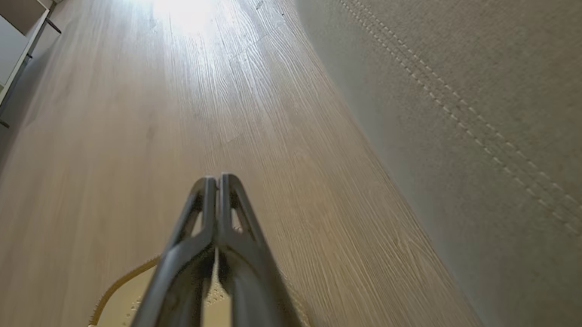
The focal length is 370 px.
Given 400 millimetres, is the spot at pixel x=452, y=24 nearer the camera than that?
yes
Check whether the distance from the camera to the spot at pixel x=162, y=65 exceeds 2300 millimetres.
no
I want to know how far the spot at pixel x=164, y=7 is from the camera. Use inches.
57.4
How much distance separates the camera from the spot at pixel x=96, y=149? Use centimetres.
108.0
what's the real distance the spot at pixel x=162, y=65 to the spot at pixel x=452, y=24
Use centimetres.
109.9
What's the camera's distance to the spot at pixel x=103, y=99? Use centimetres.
126.9
